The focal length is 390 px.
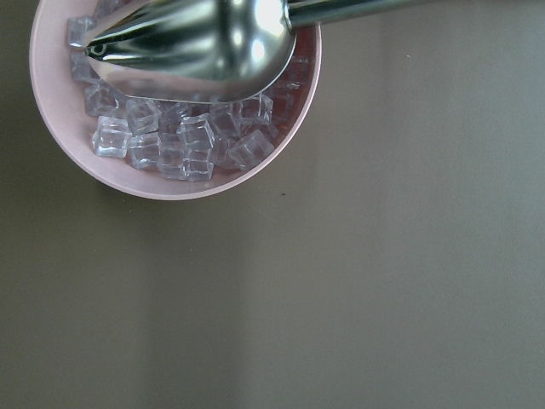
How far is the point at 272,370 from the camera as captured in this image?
1.160ft

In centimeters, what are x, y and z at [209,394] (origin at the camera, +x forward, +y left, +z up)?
(35.7, 5.8, -17.3)

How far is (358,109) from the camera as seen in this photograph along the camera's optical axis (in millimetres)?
350

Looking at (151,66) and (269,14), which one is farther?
(151,66)

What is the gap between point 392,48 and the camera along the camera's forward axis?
348 mm

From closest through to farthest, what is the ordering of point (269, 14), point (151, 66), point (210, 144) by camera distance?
point (269, 14) → point (151, 66) → point (210, 144)

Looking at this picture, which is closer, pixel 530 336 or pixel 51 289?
pixel 530 336

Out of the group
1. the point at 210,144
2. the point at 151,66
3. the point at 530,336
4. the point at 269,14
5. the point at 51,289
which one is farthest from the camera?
the point at 51,289

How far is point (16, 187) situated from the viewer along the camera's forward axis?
36.8 cm

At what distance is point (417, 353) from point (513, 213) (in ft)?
0.484

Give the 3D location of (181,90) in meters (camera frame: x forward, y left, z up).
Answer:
(0.277, 0.064, 0.079)

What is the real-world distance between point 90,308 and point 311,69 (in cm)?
28.7

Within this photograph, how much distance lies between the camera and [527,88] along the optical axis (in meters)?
0.341

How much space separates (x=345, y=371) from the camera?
350 mm

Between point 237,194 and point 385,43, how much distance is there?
188 millimetres

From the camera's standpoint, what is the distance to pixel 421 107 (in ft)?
1.136

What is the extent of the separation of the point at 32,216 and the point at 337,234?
283 millimetres

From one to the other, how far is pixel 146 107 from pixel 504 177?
30.4 centimetres

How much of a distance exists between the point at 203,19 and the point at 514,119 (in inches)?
10.78

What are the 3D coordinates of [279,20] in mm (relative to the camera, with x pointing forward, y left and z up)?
(244, -4, 114)

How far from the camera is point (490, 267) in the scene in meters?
0.342

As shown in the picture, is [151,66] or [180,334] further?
[180,334]

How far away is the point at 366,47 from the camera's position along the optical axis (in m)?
0.349
